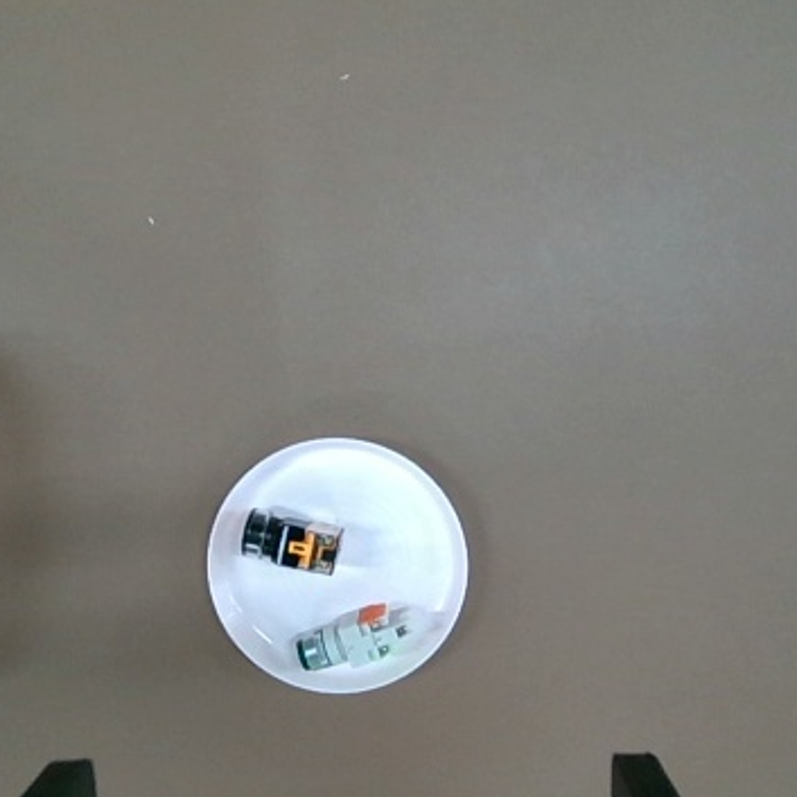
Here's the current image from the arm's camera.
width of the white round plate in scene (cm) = 18.5
